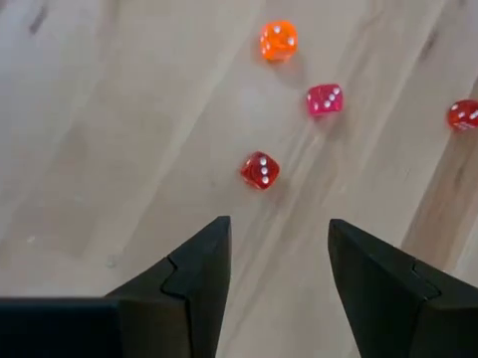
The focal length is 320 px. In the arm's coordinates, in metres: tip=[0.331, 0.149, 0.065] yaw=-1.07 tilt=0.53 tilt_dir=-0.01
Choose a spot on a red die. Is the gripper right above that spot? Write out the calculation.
Red die: at (260, 169)
Where the gripper would land: (243, 231)
Error right in the image ≈ 0.004 m
Error up in the image ≈ 0.028 m
Image right, in the arm's axes = (cos(yaw), sin(yaw)) = (cos(-1.07), sin(-1.07)) = (0.480, -0.877)
Image up, in the arm's axes = (-sin(yaw), cos(yaw)) = (0.877, 0.480)
Move = error right × image right + error up × image up = 0.004 × (0.480, -0.877) + 0.028 × (0.877, 0.480) = (0.026, 0.010) m
Target = tip + move = (0.331, 0.149) + (0.026, 0.010) = (0.357, 0.159) m
Length of the move = √(0.026² + 0.010²) = 0.028 m
Lined up (within 0.02 m)? 0.028 ≥ 0.02, so no
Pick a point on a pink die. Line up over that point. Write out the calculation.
Pink die: at (325, 99)
Where the gripper would land: (243, 231)
Error right in the image ≈ 0.037 m
Error up in the image ≈ 0.063 m
Image right, in the arm's axes = (cos(yaw), sin(yaw)) = (cos(-1.07), sin(-1.07)) = (0.480, -0.877)
Image up, in the arm's axes = (-sin(yaw), cos(yaw)) = (0.877, 0.480)
Move = error right × image right + error up × image up = 0.037 × (0.480, -0.877) + 0.063 × (0.877, 0.480) = (0.073, -0.002) m
Target = tip + move = (0.331, 0.149) + (0.073, -0.002) = (0.404, 0.147) m
Length of the move = √(0.073² + (-0.002)²) = 0.073 m
Lined up already (within 0.02 m)? 0.073 ≥ 0.02, so no
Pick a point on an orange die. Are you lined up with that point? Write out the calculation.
Orange die: at (279, 43)
Where the gripper would land: (243, 231)
Error right in the image ≈ 0.012 m
Error up in the image ≈ 0.088 m
Image right, in the arm's axes = (cos(yaw), sin(yaw)) = (cos(-1.07), sin(-1.07)) = (0.480, -0.877)
Image up, in the arm's axes = (-sin(yaw), cos(yaw)) = (0.877, 0.480)
Move = error right × image right + error up × image up = 0.012 × (0.480, -0.877) + 0.088 × (0.877, 0.480) = (0.083, 0.032) m
Target = tip + move = (0.331, 0.149) + (0.083, 0.032) = (0.414, 0.181) m
Length of the move = √(0.083² + 0.032²) = 0.089 m
Lined up (within 0.02 m)? 0.089 ≥ 0.02, so no
